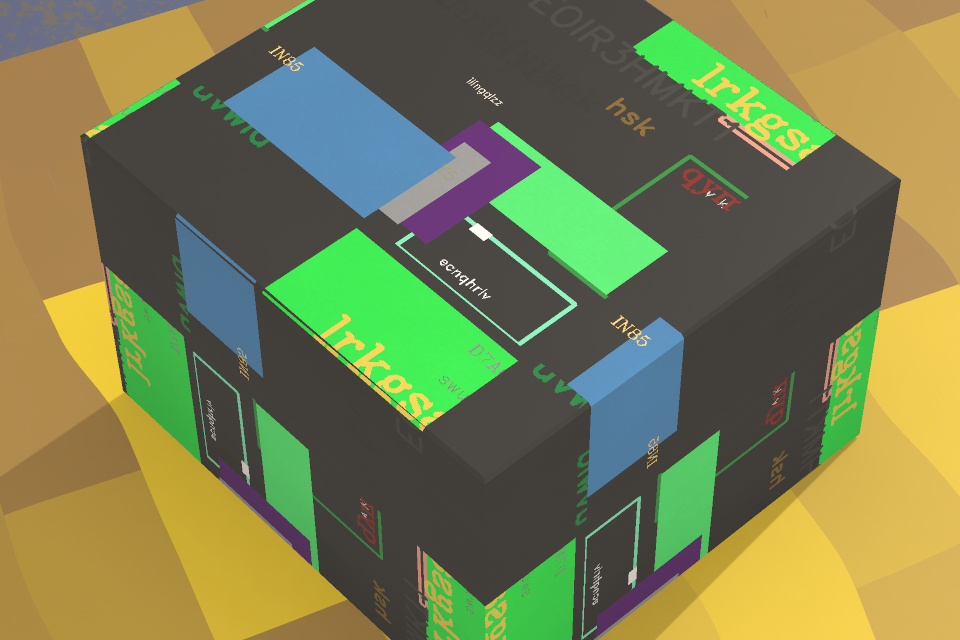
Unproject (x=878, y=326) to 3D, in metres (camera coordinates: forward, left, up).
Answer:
(0.632, -0.095, -0.002)

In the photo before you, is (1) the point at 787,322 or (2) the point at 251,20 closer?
(1) the point at 787,322

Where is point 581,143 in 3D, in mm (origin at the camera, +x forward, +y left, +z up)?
(553, -21, 37)

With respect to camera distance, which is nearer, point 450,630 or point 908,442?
point 450,630

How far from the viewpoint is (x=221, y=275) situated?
1.765 ft

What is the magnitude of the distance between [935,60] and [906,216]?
57 mm

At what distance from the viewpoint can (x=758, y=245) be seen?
0.53 m

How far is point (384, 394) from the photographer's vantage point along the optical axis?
509mm

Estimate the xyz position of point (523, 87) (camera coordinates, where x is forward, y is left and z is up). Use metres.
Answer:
(0.564, -0.009, 0.049)

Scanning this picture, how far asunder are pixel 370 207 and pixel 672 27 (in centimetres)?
8.3

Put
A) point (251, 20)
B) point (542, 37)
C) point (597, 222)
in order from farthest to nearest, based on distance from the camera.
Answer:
point (251, 20) → point (542, 37) → point (597, 222)

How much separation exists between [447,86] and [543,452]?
0.10 m

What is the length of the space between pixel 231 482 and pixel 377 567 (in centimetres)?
5.5

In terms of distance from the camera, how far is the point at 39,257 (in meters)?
0.65

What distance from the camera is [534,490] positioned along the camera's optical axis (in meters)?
0.51

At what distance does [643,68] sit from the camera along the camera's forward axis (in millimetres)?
567

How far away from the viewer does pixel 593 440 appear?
0.52m

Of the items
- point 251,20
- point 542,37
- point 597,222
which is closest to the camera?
point 597,222

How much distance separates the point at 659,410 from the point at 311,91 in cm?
10.3

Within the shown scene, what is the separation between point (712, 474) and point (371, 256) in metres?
0.09

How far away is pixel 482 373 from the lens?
0.51m

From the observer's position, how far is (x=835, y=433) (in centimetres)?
59.9

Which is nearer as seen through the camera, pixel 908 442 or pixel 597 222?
pixel 597 222
